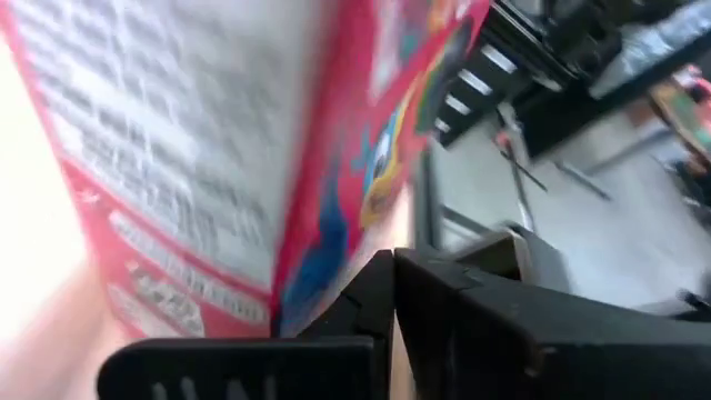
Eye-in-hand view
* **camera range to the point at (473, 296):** 6 cm
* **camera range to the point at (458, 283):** 7 cm
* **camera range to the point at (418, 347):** 7 cm
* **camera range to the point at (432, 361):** 6 cm
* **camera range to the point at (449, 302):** 6 cm
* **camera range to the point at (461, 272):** 8 cm
